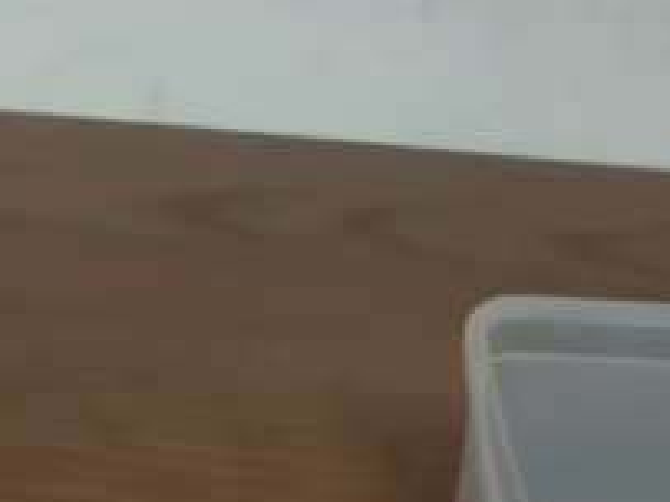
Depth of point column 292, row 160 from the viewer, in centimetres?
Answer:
The camera is 59.2 cm from point column 292, row 160.
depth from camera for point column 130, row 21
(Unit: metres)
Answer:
Estimated at 0.577 m.
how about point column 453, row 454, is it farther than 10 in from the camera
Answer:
Yes
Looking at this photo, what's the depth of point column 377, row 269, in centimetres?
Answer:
Somewhere near 49.6 cm.
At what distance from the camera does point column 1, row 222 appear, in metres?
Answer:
Close to 0.495 m.
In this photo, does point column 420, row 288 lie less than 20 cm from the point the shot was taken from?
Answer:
No
